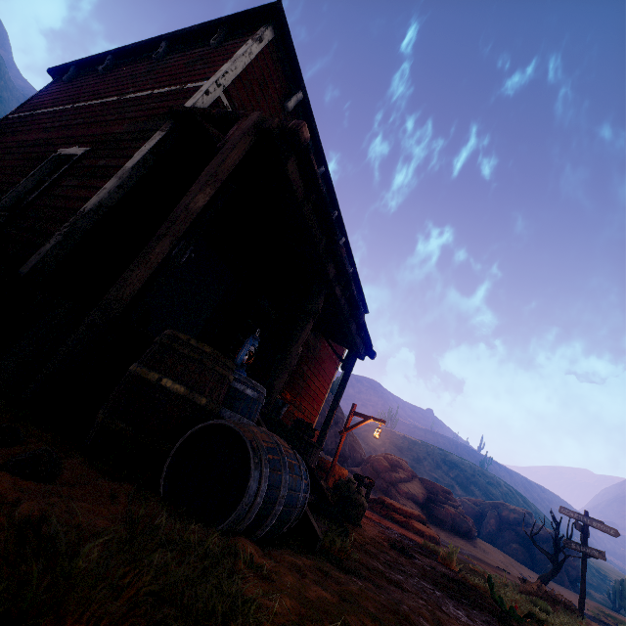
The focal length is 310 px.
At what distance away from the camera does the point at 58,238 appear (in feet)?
12.1

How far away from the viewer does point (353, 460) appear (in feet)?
108

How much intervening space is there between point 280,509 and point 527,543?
1719 inches

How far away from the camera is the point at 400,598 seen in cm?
233

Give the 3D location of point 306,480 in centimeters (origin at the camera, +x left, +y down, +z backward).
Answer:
(5, 129, -242)

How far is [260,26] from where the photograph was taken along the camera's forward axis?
589 centimetres

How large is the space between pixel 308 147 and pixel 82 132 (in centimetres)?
476

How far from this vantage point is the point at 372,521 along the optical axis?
852cm

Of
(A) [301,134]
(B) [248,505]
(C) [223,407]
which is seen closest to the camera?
(B) [248,505]

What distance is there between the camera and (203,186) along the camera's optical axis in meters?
3.04

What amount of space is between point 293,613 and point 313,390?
10.2 meters

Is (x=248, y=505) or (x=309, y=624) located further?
(x=248, y=505)

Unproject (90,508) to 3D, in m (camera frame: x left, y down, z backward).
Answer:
(0.89, 0.78, -1.25)

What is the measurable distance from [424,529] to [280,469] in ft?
43.6

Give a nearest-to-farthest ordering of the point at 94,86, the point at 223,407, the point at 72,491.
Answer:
1. the point at 72,491
2. the point at 223,407
3. the point at 94,86

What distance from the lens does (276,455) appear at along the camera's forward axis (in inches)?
78.4

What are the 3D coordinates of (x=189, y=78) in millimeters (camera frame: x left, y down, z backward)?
(2182, -4131, -5520)

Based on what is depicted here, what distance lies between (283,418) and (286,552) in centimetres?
771

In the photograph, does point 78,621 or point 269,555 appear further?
point 269,555

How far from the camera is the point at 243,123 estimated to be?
3.53 metres

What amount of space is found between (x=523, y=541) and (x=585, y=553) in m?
28.6

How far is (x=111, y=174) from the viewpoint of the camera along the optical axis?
4.25 metres
